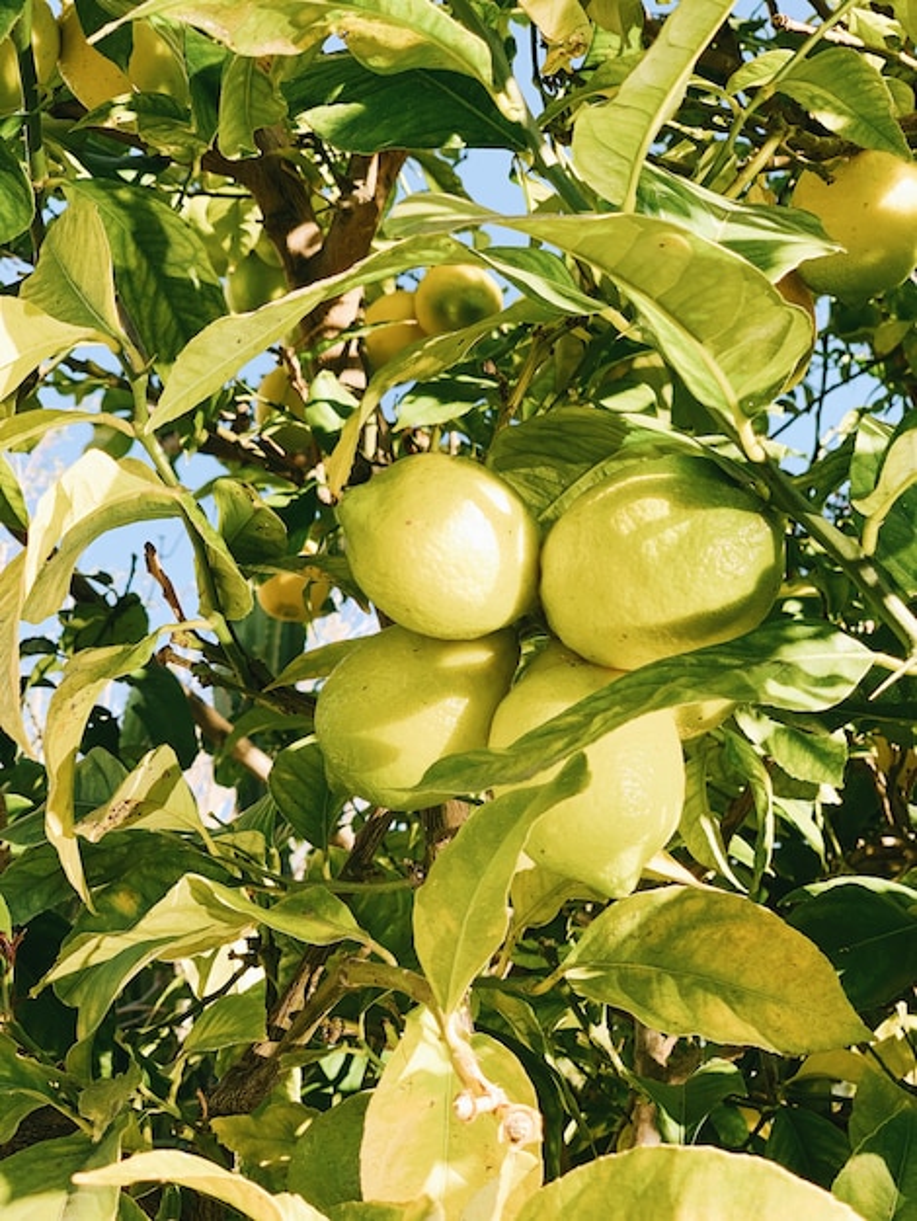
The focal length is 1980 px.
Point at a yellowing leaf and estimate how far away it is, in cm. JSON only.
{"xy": [713, 970], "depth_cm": 69.8}
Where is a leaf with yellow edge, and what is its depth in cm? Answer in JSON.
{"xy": [681, 1188], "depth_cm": 53.2}
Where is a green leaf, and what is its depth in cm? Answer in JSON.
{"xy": [670, 683], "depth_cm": 58.2}
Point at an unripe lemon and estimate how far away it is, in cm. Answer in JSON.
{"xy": [613, 785], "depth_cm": 62.8}
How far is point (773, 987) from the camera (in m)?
0.681
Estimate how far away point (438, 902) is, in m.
0.616
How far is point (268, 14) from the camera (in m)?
0.639
